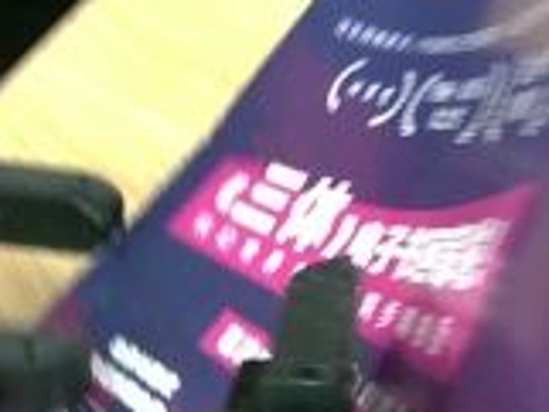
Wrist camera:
Operator: For this image, is the point at column 76, row 182 less than 40 cm away from the camera? Format: JSON
Robot: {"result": true}
Operator: How far into the scene is the point at column 339, row 314, counting from the camera (centimeters)? Format: JSON
Robot: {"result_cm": 9.1}
Operator: In this image, which is closer: the point at column 158, row 212 or the point at column 213, row 328? Format: JSON
Robot: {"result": "point at column 213, row 328"}
Operator: Which is nearer to the camera, would you say: the point at column 216, row 185 or the point at column 236, row 35? Format: JSON
Robot: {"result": "point at column 216, row 185"}
Operator: I'd like the distance from the camera to the point at column 104, row 120. [centimeters] Format: JSON
Robot: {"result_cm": 30.7}
Operator: Find the real distance, not the image one, between the point at column 339, row 314 and the point at column 158, row 212. [centimeters] Format: JSON
Robot: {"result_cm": 11.9}
